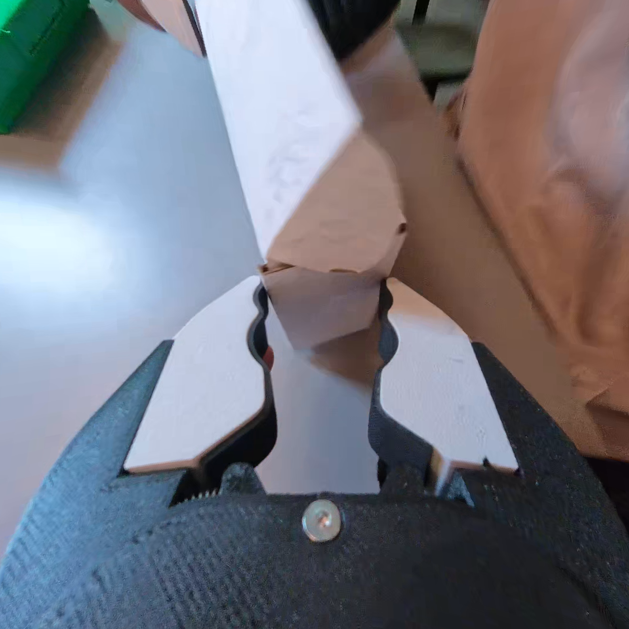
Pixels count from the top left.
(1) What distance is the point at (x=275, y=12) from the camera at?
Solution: 0.095 meters.
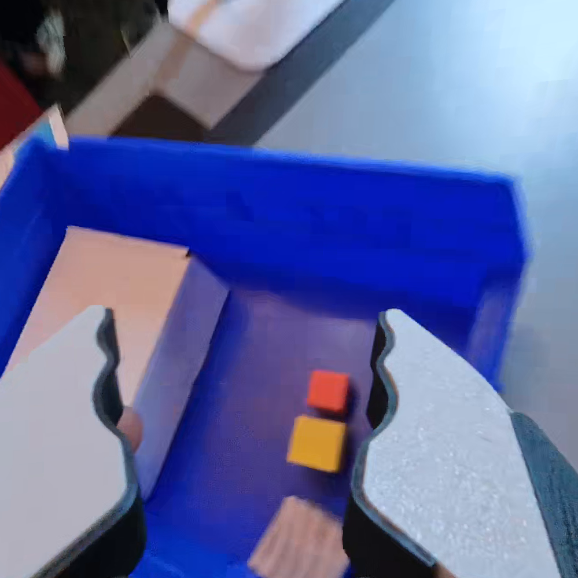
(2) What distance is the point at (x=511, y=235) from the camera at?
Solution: 0.217 meters.
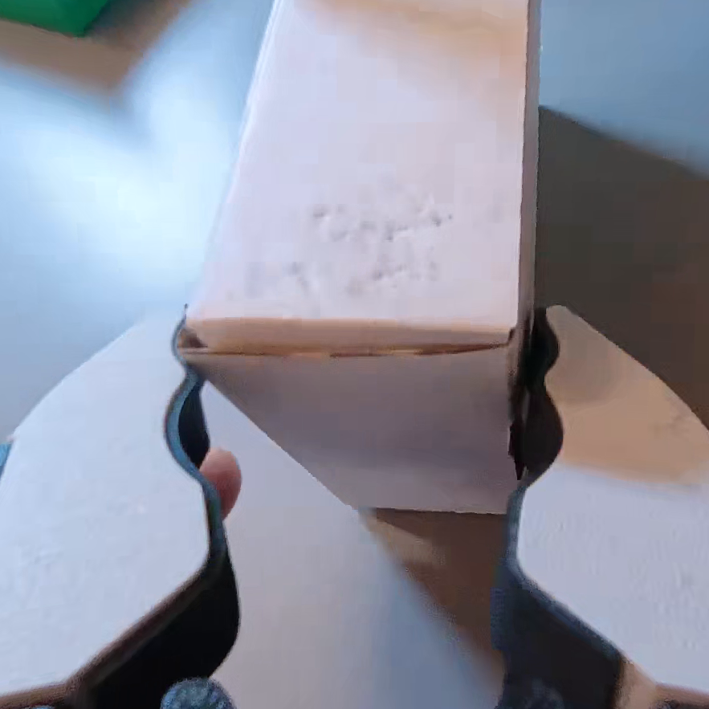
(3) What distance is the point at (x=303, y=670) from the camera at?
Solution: 0.180 meters.
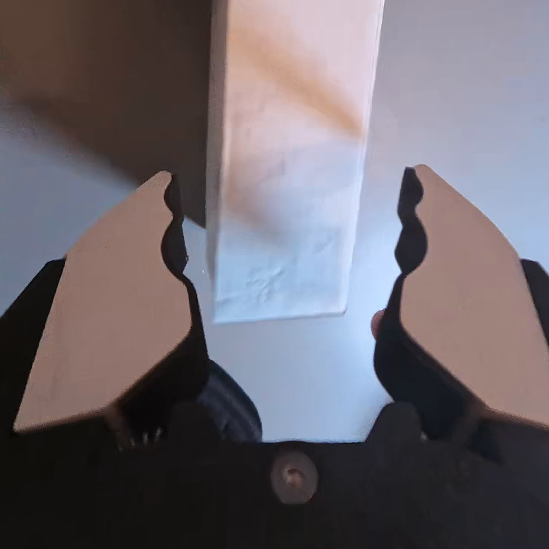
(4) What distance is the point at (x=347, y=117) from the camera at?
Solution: 0.129 meters.
